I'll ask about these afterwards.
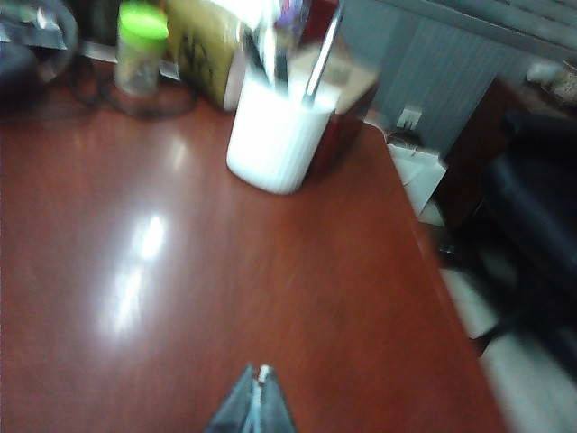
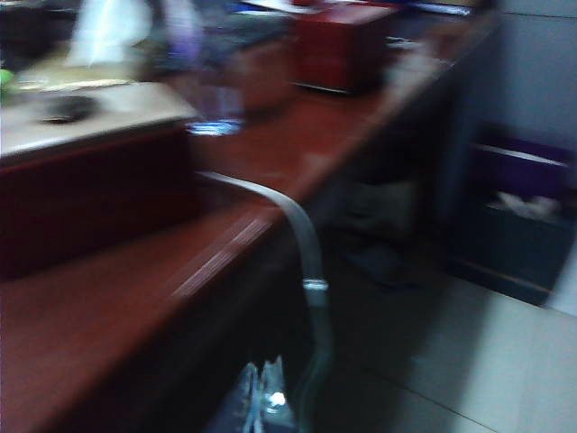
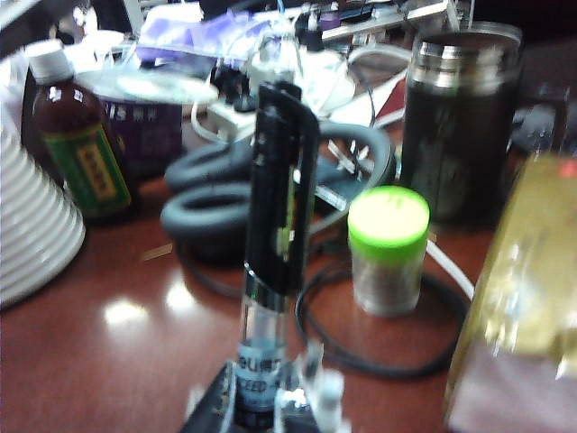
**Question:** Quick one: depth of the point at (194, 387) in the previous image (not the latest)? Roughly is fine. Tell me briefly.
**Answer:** Approximately 12 inches.

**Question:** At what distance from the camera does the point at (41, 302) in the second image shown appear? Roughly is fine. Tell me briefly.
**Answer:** 11 inches or so.

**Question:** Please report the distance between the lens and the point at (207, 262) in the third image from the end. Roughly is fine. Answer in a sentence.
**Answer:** The depth is 13 inches.

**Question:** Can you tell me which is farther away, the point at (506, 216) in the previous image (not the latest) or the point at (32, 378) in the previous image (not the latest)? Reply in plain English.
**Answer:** The point at (506, 216) in the previous image (not the latest), I'd say.

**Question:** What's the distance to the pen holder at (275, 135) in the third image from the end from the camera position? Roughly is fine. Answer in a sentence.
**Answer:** That's 15 inches.

